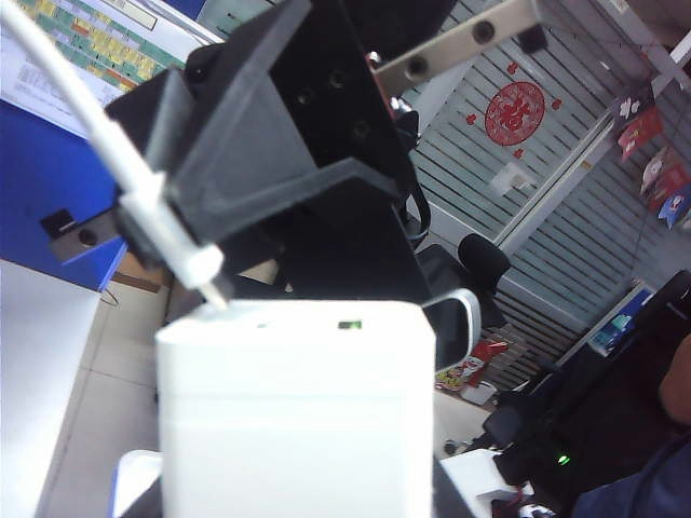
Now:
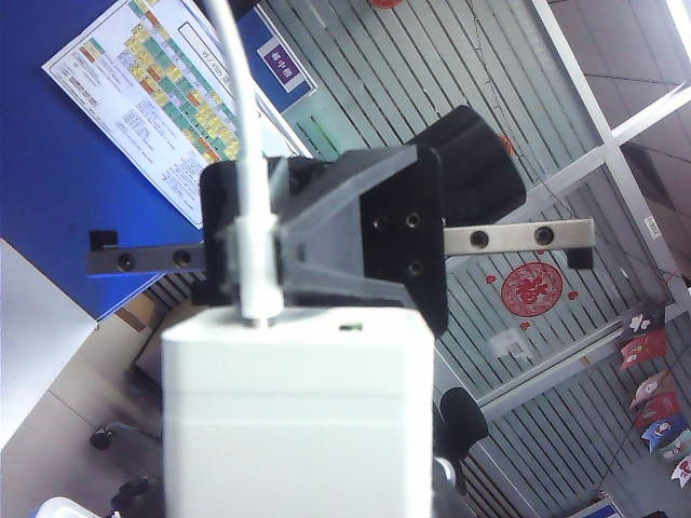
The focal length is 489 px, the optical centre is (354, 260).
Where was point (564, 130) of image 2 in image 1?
out of view
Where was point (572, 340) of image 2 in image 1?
[569, 150]
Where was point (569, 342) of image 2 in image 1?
[566, 153]
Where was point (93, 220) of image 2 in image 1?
[42, 201]
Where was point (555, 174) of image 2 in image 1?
out of view
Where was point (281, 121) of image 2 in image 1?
[184, 19]
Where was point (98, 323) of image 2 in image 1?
[101, 293]
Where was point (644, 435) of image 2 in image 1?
[660, 215]
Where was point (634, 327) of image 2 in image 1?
[625, 114]
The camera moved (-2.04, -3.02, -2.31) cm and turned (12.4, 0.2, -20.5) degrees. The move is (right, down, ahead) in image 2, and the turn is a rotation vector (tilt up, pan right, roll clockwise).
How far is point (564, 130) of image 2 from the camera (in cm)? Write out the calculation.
Match in image 1: out of view, so can't triangulate
Estimated depth: about 247.4 cm
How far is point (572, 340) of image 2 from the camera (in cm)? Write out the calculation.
Match in image 1: (569, 150)
Lens distortion: small
Corrected for the turn = (569, 150) rotated by (-12.4, -0.2, 20.5) degrees = (571, 336)
Parallax in y = 336 - 340 = -4 px, too small to triangulate
Estimated depth: about 295.1 cm
